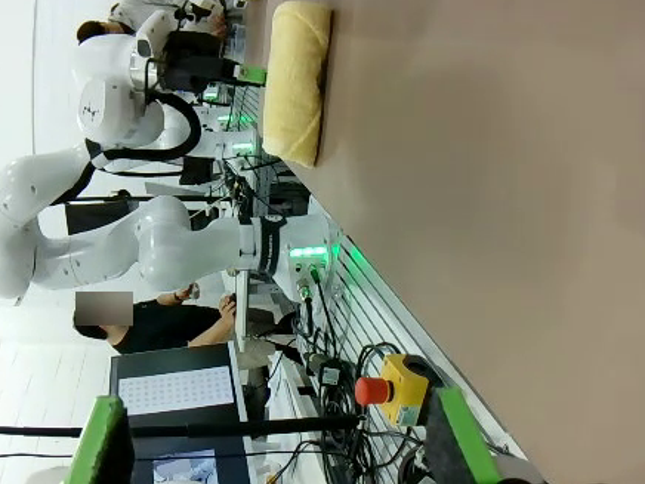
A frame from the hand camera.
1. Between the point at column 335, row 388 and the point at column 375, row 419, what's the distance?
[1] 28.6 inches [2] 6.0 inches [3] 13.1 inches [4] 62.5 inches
2
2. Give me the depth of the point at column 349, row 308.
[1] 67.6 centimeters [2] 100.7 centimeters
2
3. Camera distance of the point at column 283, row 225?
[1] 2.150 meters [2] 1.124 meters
2
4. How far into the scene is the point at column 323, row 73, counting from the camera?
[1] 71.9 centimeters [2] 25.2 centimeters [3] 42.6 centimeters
1
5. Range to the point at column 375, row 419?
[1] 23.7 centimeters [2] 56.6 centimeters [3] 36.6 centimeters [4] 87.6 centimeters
4
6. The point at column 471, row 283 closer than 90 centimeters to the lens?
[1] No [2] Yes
2
